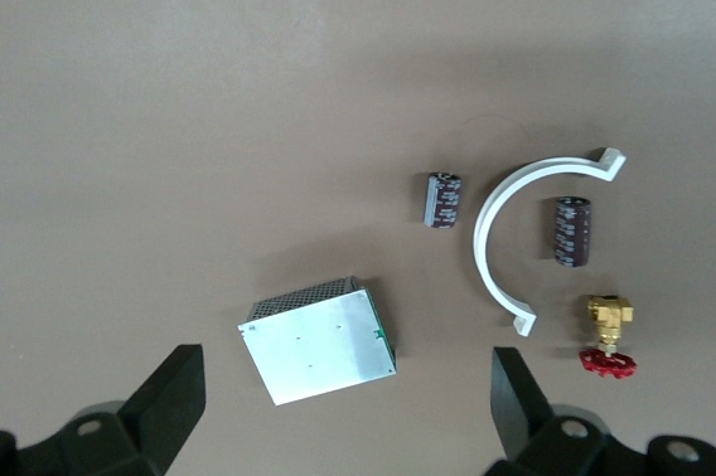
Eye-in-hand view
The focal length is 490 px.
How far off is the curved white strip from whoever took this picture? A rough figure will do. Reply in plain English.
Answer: 44 centimeters from the camera.
